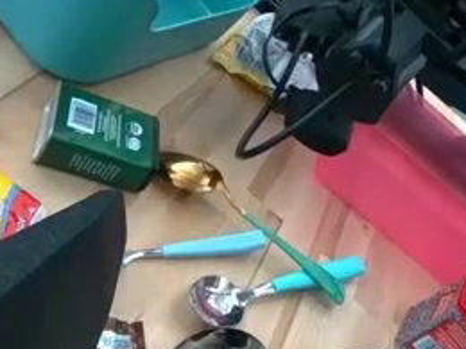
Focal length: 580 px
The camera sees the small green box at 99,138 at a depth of 40.5 centimeters.
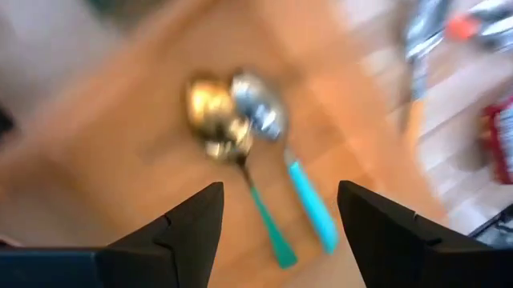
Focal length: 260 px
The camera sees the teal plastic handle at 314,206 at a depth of 23.9 centimeters.
